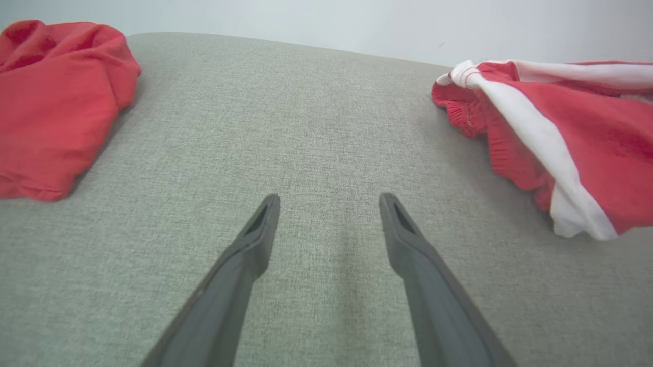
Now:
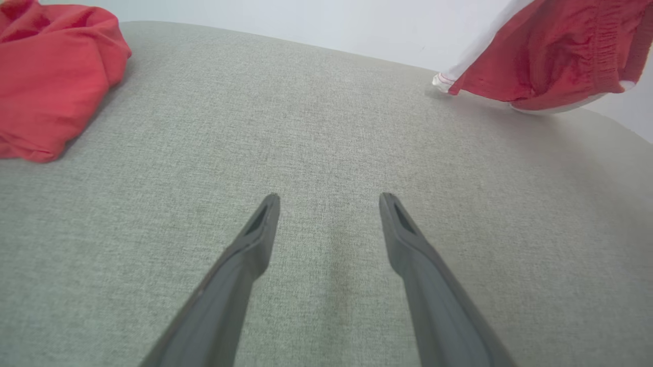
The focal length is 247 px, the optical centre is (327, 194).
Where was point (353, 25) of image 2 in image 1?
[367, 23]
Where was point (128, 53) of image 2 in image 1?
[138, 71]
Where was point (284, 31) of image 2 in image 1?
[295, 34]
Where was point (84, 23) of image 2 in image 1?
[91, 44]
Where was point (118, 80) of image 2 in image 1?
[128, 103]
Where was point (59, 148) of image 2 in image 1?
[68, 185]
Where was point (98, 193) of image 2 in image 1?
[111, 235]
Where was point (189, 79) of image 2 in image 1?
[202, 97]
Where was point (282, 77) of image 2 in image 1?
[300, 88]
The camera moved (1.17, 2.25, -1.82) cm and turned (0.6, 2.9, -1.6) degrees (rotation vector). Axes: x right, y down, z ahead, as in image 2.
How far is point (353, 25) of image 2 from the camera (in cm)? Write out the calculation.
Match in image 1: (367, 23)
Lens distortion: small
Corrected for the turn = (367, 23) rotated by (-0.6, -2.9, 1.6) degrees = (359, 29)
Disparity in x = 359 - 353 = 6 px, too small to triangulate
Estimated depth ≈ 56.6 cm
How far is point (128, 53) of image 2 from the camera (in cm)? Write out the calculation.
Match in image 1: (138, 71)
Lens distortion: too large to triangulate
Estimated depth ≈ 23.3 cm
